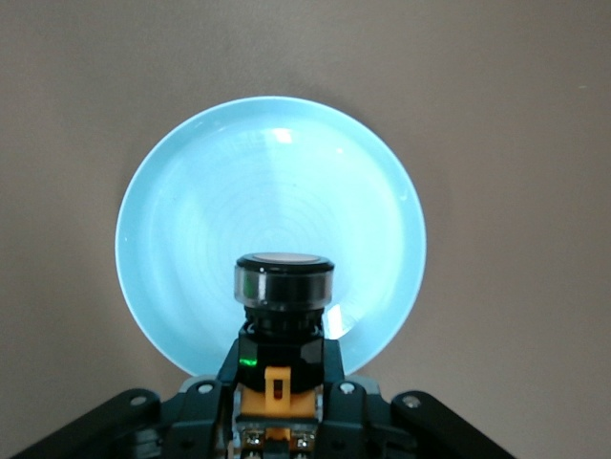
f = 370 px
### Give a pixel on the plate, and its distance along the optical axis in millimetres.
191,221, 229 mm

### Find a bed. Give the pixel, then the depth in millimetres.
bed not found

